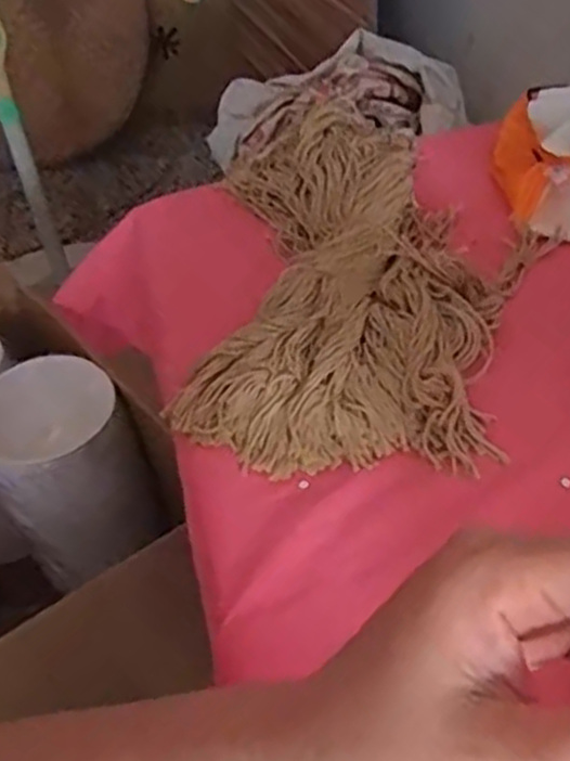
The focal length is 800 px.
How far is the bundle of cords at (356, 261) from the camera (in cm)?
53.9
